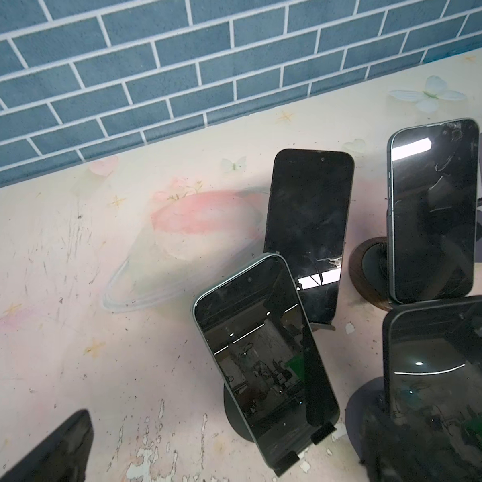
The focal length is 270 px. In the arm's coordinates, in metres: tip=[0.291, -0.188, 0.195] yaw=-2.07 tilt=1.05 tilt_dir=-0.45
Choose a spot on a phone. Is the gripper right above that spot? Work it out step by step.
Phone: pixel (251, 320)
Where the gripper would land: (237, 441)
Gap right in the picture: about 0.015 m
Gap up in the picture: about 0.060 m
Picture right, in the arm's axes = (cos(yaw), sin(yaw)) = (cos(-2.07), sin(-2.07)) = (-0.479, -0.878)
Picture up, in the arm's axes = (-sin(yaw), cos(yaw)) = (0.878, -0.479)
Move = gap right * picture right + gap up * picture up = 0.015 * (-0.479, -0.878) + 0.060 * (0.878, -0.479) = (0.045, -0.042) m
Target = tip + move = (0.291, -0.188) + (0.045, -0.042) = (0.336, -0.230) m
Length of the move = sqrt(0.045^2 + (-0.042)^2) = 0.062 m
Lined up (within 0.02 m)? 0.062 >= 0.02, so no
